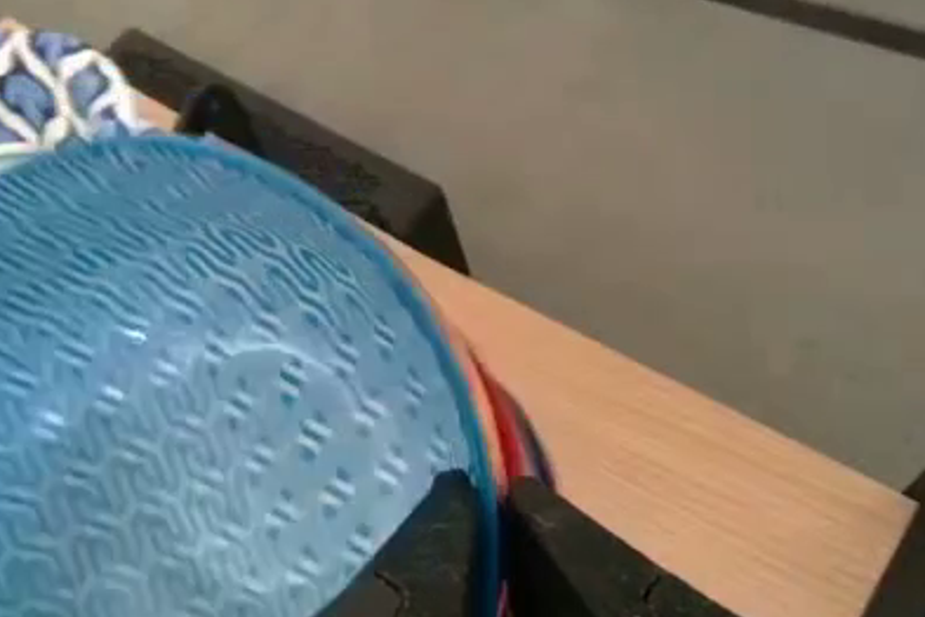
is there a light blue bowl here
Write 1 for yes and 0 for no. 1
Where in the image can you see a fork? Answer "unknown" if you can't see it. unknown
